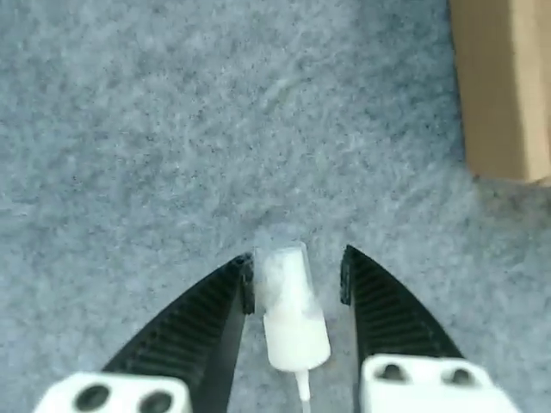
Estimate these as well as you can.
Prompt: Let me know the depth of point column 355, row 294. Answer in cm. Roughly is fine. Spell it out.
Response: Eleven centimetres.

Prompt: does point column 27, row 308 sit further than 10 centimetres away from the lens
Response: Yep.

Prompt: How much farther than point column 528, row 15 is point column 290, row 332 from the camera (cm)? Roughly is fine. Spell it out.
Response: Four centimetres.

